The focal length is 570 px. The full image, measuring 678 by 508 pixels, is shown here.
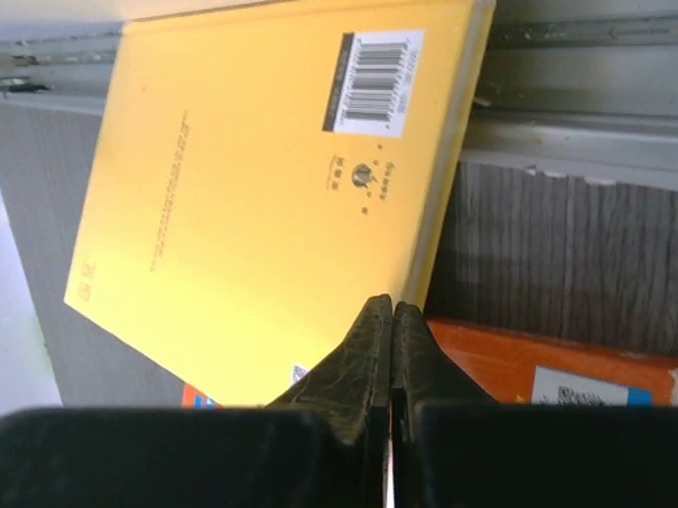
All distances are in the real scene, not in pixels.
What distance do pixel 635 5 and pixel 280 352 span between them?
0.146m

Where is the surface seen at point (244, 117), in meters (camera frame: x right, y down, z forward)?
(-0.034, -0.050, 0.211)

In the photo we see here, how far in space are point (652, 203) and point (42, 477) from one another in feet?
0.433

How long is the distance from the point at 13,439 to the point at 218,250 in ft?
0.596

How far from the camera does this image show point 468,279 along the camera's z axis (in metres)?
0.174

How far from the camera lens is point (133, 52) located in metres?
0.280

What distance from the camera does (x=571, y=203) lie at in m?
0.141

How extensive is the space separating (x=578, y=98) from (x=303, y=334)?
11.1 cm

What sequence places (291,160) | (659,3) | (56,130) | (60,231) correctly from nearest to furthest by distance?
(659,3) → (291,160) → (56,130) → (60,231)

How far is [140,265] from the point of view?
256 mm

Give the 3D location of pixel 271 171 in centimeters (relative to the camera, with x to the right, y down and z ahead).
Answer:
(-2.2, -2.8, 19.7)

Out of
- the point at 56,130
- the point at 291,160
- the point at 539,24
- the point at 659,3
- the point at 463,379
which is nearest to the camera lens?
the point at 463,379

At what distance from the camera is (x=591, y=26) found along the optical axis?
0.152 m

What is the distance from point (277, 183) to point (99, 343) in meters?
0.336

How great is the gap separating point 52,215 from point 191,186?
0.910 ft

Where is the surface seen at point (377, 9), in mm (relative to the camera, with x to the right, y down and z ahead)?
(12, -74, 169)

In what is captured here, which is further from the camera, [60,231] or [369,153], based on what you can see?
[60,231]

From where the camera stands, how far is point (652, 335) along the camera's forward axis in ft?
0.444

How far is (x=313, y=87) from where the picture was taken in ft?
0.611

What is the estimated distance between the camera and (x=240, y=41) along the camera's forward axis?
21.7 cm

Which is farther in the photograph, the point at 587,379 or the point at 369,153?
the point at 369,153

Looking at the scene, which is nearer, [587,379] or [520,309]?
[587,379]

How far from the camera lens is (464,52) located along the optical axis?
0.487ft
